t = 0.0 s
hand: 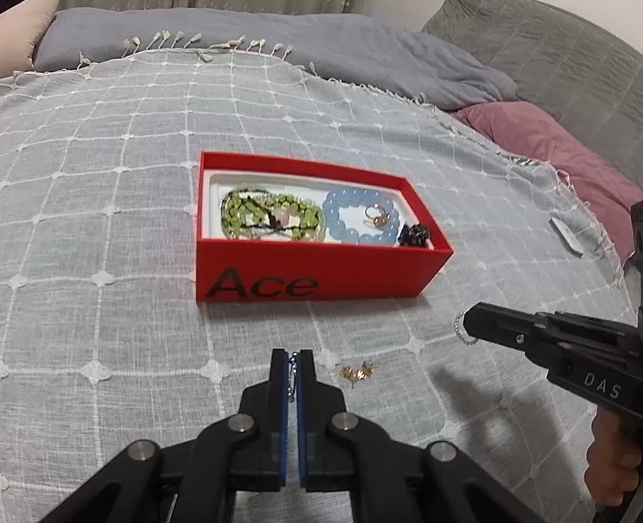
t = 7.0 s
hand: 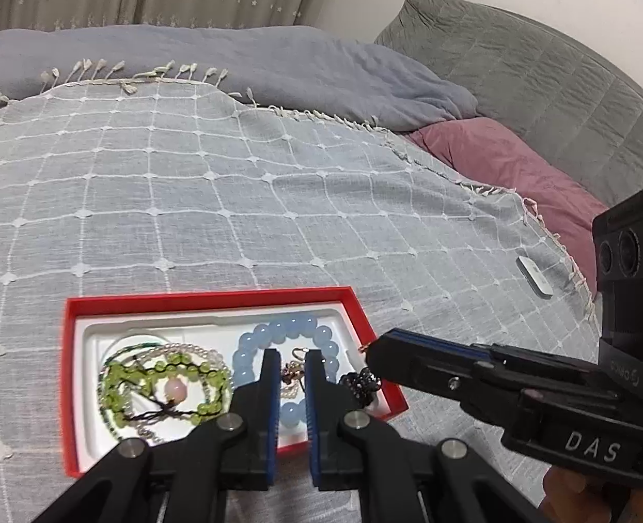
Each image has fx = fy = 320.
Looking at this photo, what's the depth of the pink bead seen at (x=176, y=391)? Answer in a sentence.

Measured from the camera, the pink bead seen at (x=176, y=391) is 13.7 cm away.

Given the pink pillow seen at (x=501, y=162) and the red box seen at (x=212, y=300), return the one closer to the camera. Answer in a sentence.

The pink pillow seen at (x=501, y=162) and the red box seen at (x=212, y=300) differ in depth, and the closer of them is the red box.

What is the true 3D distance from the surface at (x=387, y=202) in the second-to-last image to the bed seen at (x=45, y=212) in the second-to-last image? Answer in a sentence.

The surface at (x=387, y=202) in the second-to-last image and the bed seen at (x=45, y=212) in the second-to-last image are 29.9 cm apart.

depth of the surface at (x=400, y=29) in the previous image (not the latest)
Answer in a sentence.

The estimated depth of the surface at (x=400, y=29) in the previous image (not the latest) from the camera is 108.2 cm.

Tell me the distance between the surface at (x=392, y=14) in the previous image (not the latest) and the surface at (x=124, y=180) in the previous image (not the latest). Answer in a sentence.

distance from the surface at (x=392, y=14) in the previous image (not the latest) to the surface at (x=124, y=180) in the previous image (not the latest) is roughly 221.0 cm

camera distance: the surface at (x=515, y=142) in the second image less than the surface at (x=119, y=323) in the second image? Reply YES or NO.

NO

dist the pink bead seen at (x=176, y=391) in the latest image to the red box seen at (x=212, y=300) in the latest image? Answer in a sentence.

The vector from the pink bead seen at (x=176, y=391) in the latest image to the red box seen at (x=212, y=300) in the latest image has a length of 5.5 cm.

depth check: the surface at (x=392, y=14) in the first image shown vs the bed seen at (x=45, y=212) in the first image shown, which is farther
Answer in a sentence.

Measured from the camera, the farther of the surface at (x=392, y=14) in the first image shown and the bed seen at (x=45, y=212) in the first image shown is the surface at (x=392, y=14) in the first image shown.

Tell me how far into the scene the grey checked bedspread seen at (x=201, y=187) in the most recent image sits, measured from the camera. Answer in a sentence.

Relative to the camera, the grey checked bedspread seen at (x=201, y=187) in the most recent image sits at a depth of 32.6 cm.

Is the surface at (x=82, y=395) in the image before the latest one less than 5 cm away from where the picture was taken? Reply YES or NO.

NO

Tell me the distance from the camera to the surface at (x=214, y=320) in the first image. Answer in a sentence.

The distance between the lens and the surface at (x=214, y=320) in the first image is 19.0 cm.

